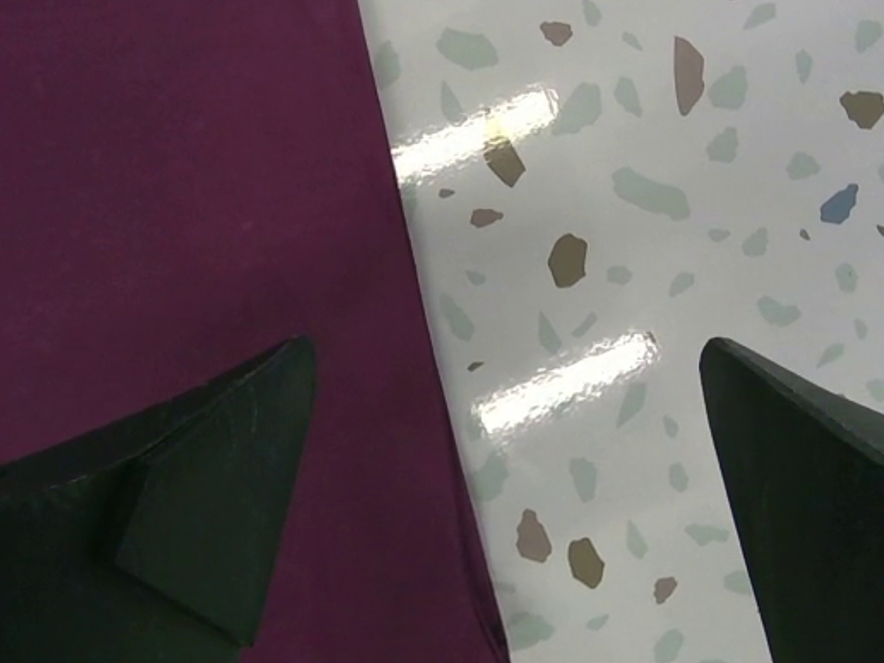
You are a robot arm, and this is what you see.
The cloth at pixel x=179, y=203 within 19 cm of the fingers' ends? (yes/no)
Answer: Yes.
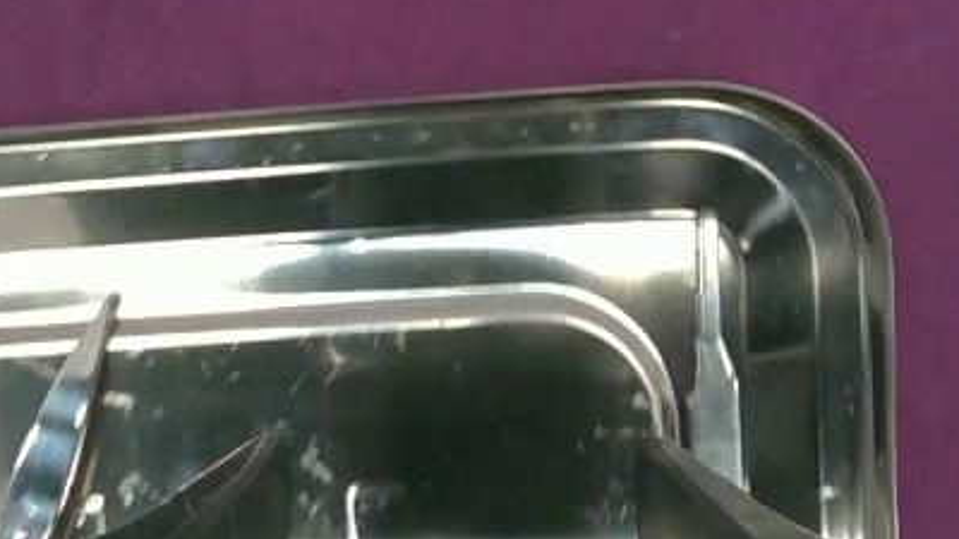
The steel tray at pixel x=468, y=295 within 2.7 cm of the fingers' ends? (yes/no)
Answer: No.
